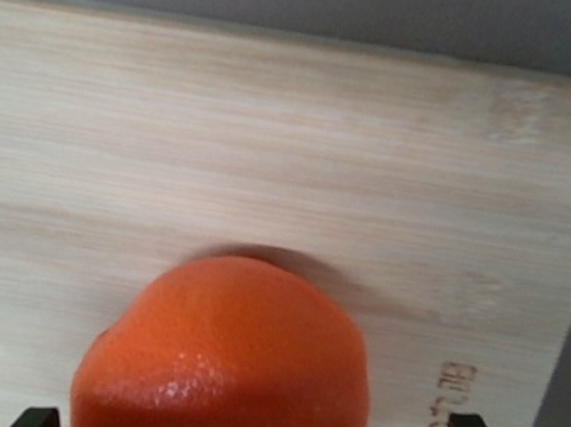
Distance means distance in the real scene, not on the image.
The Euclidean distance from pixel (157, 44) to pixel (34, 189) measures 5.6 centimeters.
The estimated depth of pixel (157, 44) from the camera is 16.2 centimeters.
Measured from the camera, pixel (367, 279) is 18.4 centimeters away.
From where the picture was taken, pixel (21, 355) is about 20.8 centimeters away.
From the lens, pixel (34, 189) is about 18.3 centimeters away.
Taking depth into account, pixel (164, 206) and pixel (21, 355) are 7.4 centimeters apart.
